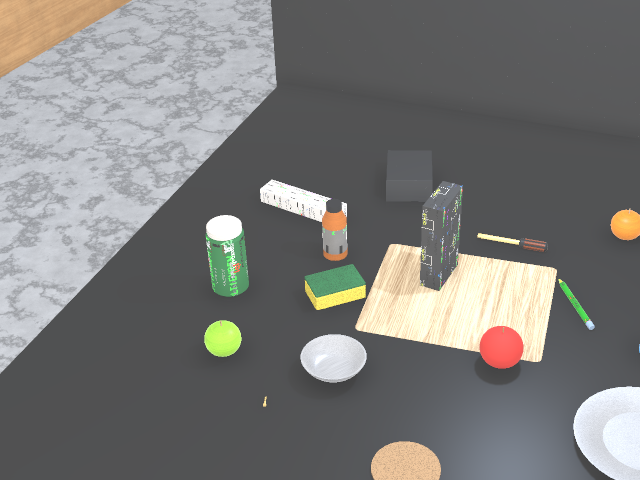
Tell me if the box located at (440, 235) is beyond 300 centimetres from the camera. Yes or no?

no

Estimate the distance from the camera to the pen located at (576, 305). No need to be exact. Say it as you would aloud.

one hundred sixty-eight centimetres

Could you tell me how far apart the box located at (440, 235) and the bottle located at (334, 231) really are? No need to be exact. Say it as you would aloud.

twenty-two centimetres

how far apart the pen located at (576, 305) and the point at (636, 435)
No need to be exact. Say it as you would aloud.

thirty centimetres

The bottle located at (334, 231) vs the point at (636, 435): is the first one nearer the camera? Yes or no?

no

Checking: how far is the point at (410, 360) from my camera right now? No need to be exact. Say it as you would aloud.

one hundred sixty centimetres

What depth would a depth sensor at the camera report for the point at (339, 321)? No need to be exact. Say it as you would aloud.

one hundred sixty-eight centimetres

